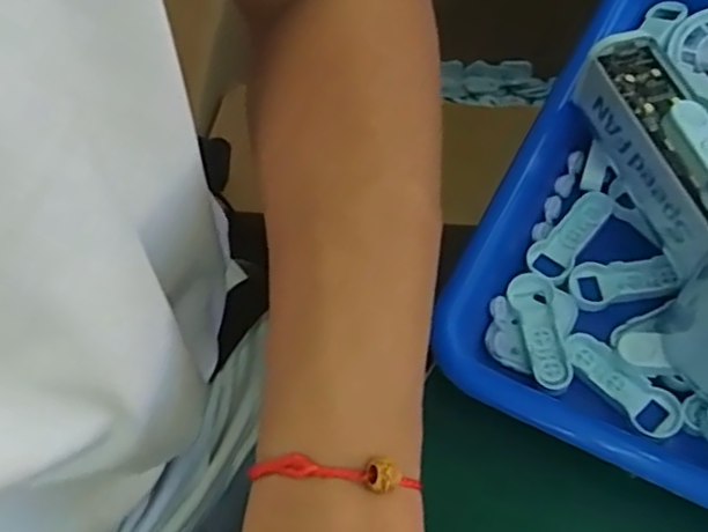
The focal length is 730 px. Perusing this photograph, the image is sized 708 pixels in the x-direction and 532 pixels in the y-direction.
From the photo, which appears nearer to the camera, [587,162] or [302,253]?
[302,253]

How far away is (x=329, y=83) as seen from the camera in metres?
0.222

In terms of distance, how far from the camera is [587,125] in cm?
32.4

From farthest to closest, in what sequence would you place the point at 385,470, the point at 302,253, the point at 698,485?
1. the point at 698,485
2. the point at 302,253
3. the point at 385,470

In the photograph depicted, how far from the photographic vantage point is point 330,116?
0.725 ft

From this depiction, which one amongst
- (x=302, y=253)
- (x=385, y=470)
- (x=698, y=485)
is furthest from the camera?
(x=698, y=485)

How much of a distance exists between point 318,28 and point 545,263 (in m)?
0.148

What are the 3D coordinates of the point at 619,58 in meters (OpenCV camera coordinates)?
(0.107, -0.084, 0.293)

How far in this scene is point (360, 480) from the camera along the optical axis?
0.198 meters

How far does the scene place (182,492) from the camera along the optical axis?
1.096ft

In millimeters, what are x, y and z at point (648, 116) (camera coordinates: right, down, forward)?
(113, -57, 278)

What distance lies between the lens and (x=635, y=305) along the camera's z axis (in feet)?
0.968

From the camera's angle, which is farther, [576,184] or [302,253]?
[576,184]

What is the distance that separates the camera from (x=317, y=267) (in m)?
0.212

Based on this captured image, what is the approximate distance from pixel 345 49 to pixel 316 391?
10.4 cm

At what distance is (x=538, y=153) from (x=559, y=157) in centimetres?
1.6

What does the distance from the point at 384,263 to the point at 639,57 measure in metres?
0.153

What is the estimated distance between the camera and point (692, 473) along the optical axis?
0.802 ft

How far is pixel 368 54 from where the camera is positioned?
22.7cm

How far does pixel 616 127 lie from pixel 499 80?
0.592 meters

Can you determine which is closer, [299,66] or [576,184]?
[299,66]

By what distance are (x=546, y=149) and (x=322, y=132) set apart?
0.135 metres

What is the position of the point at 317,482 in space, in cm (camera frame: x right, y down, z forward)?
(-1.0, 5.9, 19.7)
